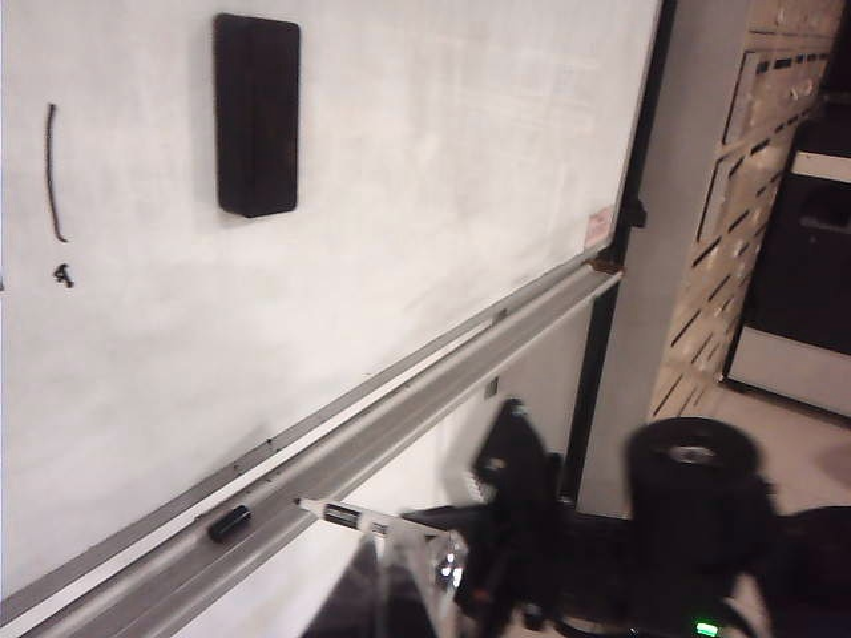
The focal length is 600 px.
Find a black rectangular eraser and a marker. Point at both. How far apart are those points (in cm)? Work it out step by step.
Black rectangular eraser: at (255, 52), depth ≈ 37.6 cm
Marker: at (367, 521), depth ≈ 41.0 cm
Difference across the image ≈ 30.9 cm
Depth difference = 41.0 − 37.6 = 3.4 cm
Distance = √(difference across the image² + depth difference²) = √(30.9² + 3.4²) = 31.1 cm
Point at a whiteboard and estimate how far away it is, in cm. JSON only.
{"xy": [466, 126], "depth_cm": 63.1}
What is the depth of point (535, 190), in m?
0.829
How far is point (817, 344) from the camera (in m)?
2.281
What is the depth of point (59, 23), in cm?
30.1
